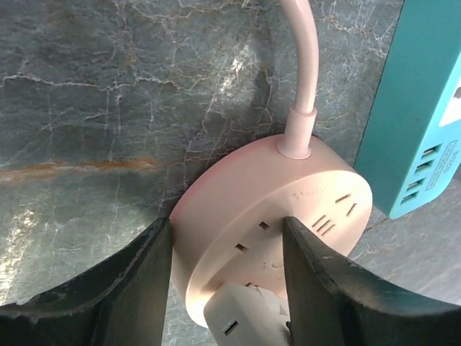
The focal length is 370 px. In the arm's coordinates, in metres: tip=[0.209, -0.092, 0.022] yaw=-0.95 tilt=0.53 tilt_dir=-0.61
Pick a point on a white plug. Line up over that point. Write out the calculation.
White plug: at (247, 314)
Spot straight below the gripper: (226, 223)
Offset right in the picture ≈ -0.010 m, after correcting for the viewing angle (in raw pixels, the point is right of the landing spot)
Offset up in the picture ≈ -0.011 m
Picture right, in the arm's axes = (cos(yaw), sin(yaw)) = (cos(-0.95), sin(-0.95)) = (0.582, -0.813)
Picture up, in the arm's axes = (-sin(yaw), cos(yaw)) = (0.813, 0.582)
Move = offset right × picture right + offset up × picture up = -0.010 × (0.582, -0.813) + (-0.011) × (0.813, 0.582) = (-0.015, 0.002) m
Goal = tip + move = (0.209, -0.092) + (-0.015, 0.002) = (0.194, -0.090) m
Distance to move = √((-0.015)² + 0.002²) = 0.015 m
Lined up before moving (within 0.02 m)? 0.015 < 0.02, so yes
